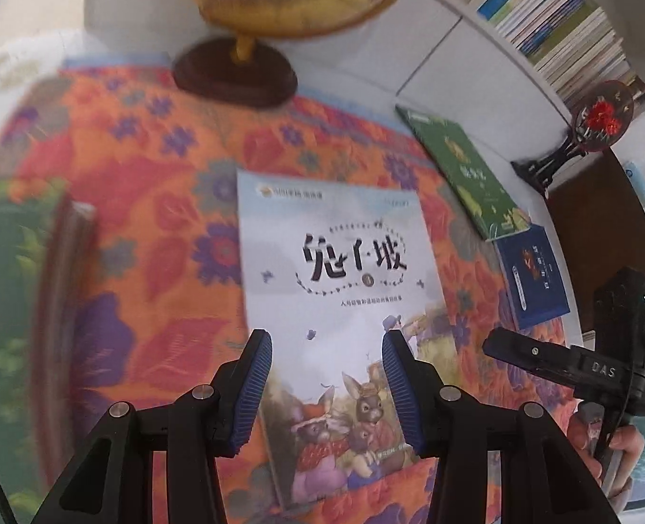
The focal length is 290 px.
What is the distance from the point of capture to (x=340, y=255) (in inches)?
8.26

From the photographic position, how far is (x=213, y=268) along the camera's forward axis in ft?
0.56

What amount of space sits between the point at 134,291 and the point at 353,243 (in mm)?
155

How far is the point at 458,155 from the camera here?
0.37 metres

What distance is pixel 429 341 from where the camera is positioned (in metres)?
0.21

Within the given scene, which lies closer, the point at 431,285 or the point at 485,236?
the point at 431,285

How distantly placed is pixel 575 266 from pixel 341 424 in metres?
0.67

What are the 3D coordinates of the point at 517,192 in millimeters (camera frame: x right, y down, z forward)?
(380, -136, 466)

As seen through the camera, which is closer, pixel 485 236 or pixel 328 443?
pixel 328 443

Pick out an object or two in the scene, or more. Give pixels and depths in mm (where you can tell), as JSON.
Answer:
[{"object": "green book", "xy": [465, 168], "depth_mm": 359}, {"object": "floral tablecloth", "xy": [147, 210], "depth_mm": 161}, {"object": "red ornament", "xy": [602, 116]}, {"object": "dark blue book", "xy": [534, 272], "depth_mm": 339}, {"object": "brown book", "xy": [4, 306]}]

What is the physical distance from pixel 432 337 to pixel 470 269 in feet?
0.34

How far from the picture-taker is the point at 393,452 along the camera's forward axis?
166mm

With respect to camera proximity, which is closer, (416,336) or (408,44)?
(416,336)

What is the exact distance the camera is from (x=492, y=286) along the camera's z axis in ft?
0.94

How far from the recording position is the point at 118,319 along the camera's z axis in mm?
132

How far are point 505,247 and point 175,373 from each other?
0.37m

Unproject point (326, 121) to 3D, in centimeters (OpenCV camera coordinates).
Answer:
(0.4, -14.7, 28.1)

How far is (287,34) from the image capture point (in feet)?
0.63
